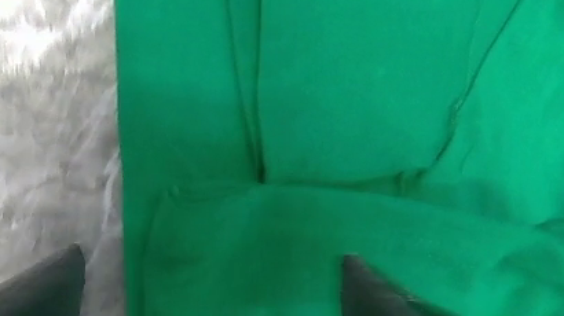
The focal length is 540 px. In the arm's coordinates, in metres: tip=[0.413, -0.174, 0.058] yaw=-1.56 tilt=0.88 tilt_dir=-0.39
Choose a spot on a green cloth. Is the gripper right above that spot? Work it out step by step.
Green cloth: pixel (361, 48)
Going straight down, the gripper lands at: (165, 240)
Error right in the picture ~ 0.075 m
Error up in the picture ~ 0.070 m
Picture right, in the arm's axes = (cos(yaw), sin(yaw)) = (cos(-1.56), sin(-1.56)) = (0.011, -1.000)
Picture up, in the arm's axes = (-sin(yaw), cos(yaw)) = (1.000, 0.011)
Move = error right * picture right + error up * picture up = 0.075 * (0.011, -1.000) + 0.070 * (1.000, 0.011) = (0.071, -0.074) m
New position = tip + move = (0.413, -0.174) + (0.071, -0.074) = (0.484, -0.248) m
Distance to move = sqrt(0.071**2 + (-0.074)**2) = 0.103 m
Lined up (within 0.02 m)? 0.103 >= 0.02, so no
